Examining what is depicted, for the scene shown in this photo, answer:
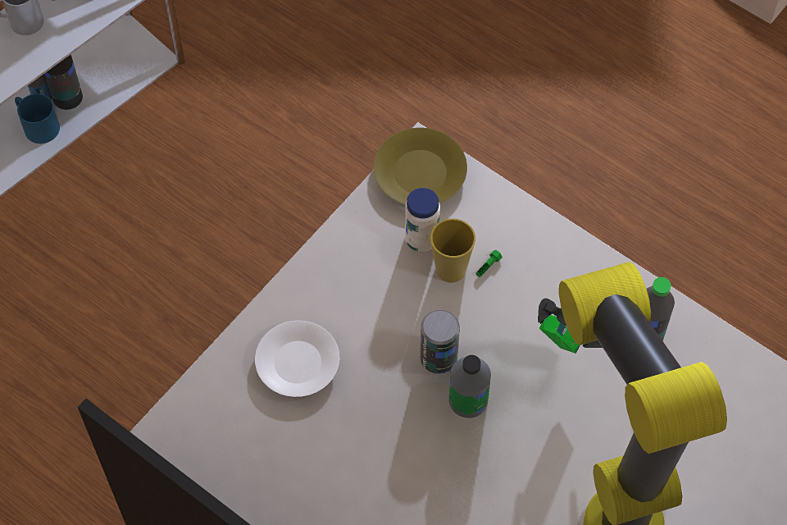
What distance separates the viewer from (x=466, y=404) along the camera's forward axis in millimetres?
2790

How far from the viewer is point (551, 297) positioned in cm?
295.1

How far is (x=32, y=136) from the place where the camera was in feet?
13.575

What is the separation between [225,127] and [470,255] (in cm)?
144.4

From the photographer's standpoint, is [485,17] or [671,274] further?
[485,17]

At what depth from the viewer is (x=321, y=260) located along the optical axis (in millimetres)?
2988

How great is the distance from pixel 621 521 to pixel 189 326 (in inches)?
64.22

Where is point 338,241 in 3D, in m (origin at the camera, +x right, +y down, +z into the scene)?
(-0.099, -0.038, 3.007)

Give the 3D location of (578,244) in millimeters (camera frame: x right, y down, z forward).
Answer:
(336, -34, 3004)

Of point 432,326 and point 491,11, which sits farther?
point 491,11

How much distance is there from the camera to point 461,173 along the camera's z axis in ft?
10.022

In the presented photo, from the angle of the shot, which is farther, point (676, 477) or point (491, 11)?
point (491, 11)

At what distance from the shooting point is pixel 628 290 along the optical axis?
2.423 metres

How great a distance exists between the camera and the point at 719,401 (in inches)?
87.47

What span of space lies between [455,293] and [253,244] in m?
1.169

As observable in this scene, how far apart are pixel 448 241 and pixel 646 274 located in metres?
0.364

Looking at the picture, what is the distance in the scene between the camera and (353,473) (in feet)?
9.145
